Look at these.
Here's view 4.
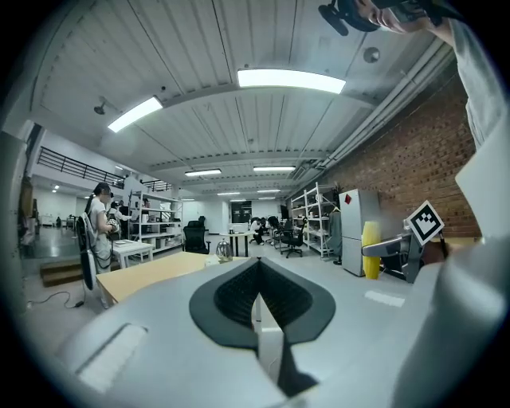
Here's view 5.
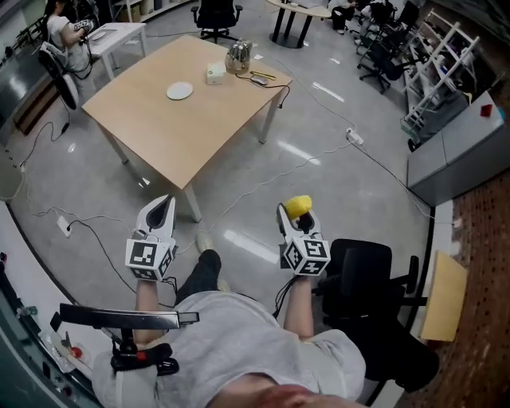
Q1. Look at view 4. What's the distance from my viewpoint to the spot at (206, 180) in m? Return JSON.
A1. {"value_m": 4.71}

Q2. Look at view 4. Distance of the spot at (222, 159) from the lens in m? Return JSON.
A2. {"value_m": 3.02}

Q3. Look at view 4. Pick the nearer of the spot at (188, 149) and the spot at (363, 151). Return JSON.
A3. {"value": "spot at (363, 151)"}

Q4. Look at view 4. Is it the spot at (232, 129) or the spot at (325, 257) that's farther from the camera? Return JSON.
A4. {"value": "spot at (325, 257)"}

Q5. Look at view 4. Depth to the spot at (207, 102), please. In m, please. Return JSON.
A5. {"value_m": 1.24}

